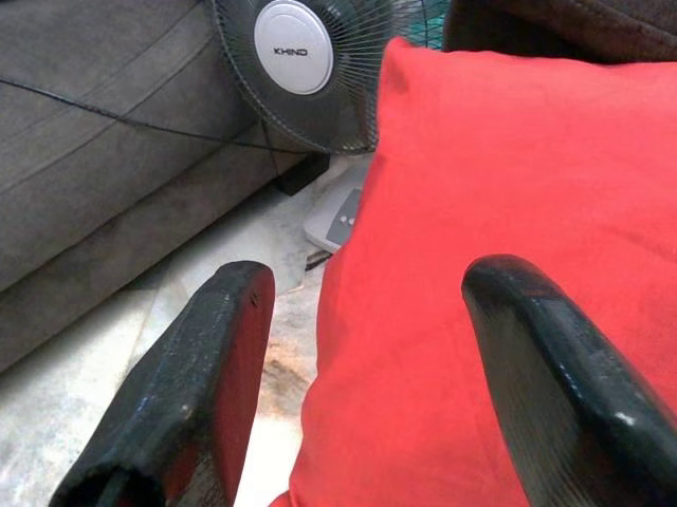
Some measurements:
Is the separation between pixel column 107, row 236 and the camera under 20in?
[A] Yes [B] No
B
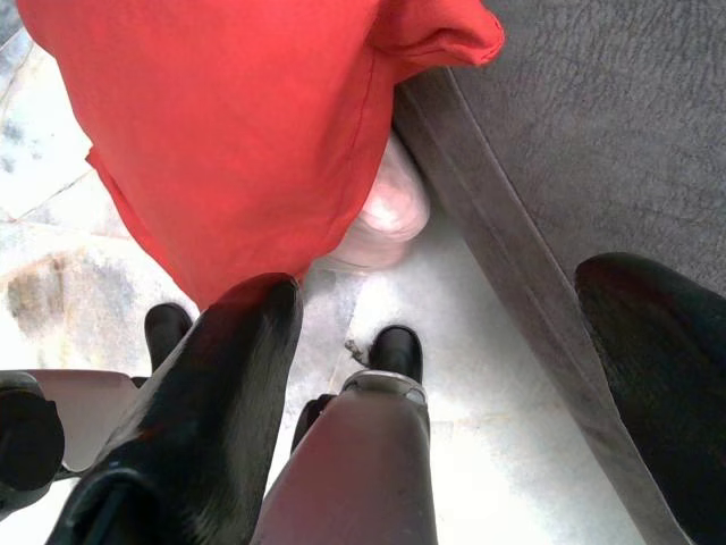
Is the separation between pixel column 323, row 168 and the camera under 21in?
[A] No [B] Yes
B
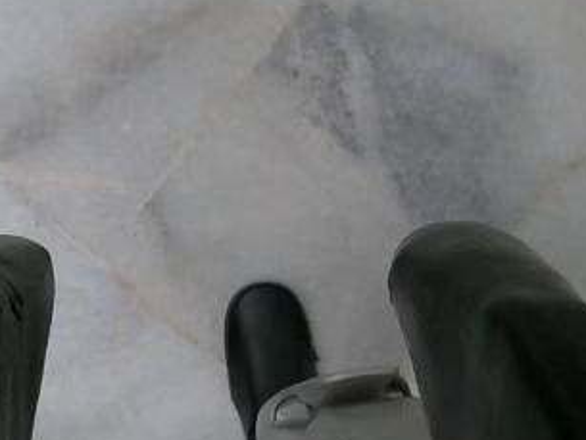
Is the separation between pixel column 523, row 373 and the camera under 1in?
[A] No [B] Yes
A
